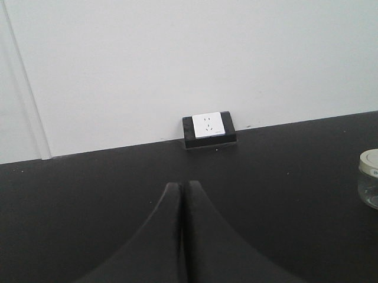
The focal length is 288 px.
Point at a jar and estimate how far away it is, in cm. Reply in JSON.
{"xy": [369, 177], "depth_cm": 45.1}
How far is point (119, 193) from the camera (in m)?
0.627
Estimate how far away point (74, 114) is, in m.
0.854
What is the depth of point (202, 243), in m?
0.074
